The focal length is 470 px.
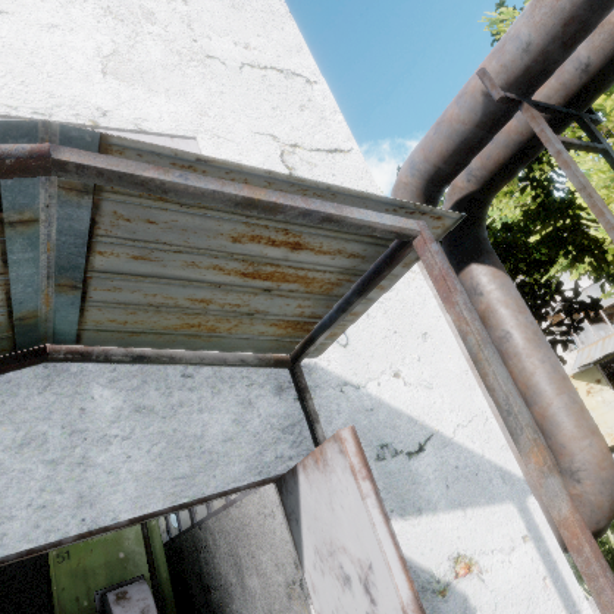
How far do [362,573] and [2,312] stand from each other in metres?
1.94

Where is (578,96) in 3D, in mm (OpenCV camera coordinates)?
(2759, -2140, 4870)

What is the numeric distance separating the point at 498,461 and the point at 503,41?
3.71 meters

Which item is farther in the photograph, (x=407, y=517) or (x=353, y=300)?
(x=407, y=517)

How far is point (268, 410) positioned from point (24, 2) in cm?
405

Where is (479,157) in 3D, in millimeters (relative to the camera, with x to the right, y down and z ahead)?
(2087, -1796, 5753)

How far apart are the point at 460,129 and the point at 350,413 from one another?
3.23 metres

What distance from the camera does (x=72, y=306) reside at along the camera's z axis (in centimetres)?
228

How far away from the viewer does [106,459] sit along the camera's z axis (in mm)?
2492

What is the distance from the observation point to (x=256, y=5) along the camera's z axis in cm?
580

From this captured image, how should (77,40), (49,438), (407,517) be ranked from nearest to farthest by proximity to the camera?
1. (49,438)
2. (407,517)
3. (77,40)

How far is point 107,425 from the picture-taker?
2.58m

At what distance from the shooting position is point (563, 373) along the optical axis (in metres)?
5.37

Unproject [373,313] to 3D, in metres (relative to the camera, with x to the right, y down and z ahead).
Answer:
(0.56, 0.06, 3.94)

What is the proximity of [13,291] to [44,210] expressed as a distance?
0.52 m

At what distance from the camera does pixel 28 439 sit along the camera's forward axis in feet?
7.81

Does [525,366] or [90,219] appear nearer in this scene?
[90,219]

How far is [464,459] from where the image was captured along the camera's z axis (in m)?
3.56

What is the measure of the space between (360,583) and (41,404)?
1.85 meters

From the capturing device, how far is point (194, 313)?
100.0 inches

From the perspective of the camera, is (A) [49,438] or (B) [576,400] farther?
(B) [576,400]

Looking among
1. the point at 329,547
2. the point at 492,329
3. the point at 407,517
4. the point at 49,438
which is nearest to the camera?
the point at 329,547

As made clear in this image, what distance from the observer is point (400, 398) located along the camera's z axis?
3.59m
